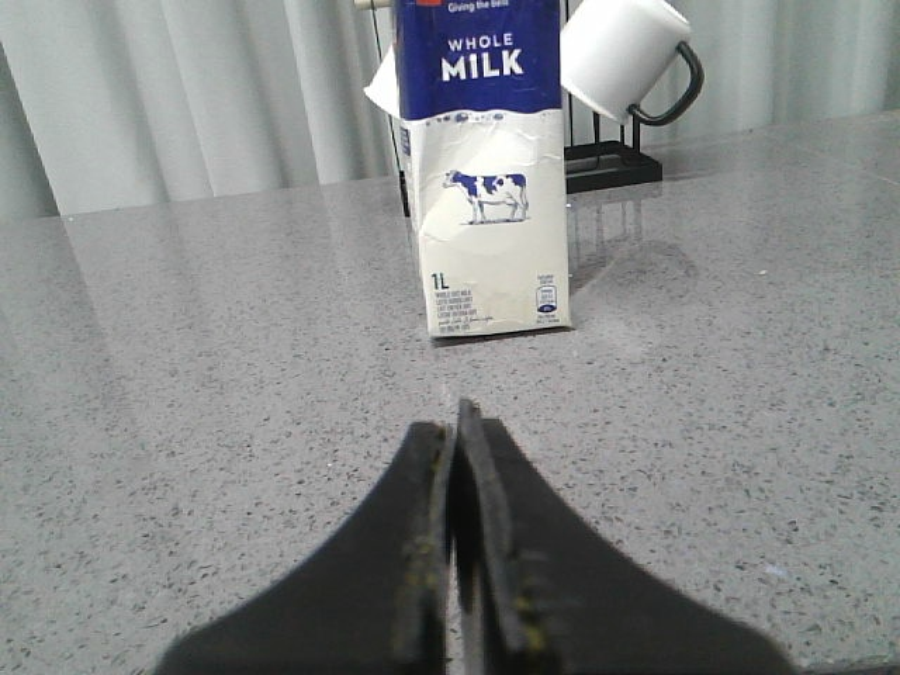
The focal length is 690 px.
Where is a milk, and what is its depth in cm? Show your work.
Position in the image: (485, 169)
Opposite edges: (407, 169), (563, 163)
Span in pixels = √((563 - 407)² + (169 - 163)²) = 156 px
Physical span ≈ 7.3 cm
Depth = focal length × physical span / span in pixels = 690 × 7.3 / 156 = 32.3 cm
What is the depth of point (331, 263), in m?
0.504
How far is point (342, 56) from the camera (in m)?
0.720
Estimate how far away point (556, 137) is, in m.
0.315
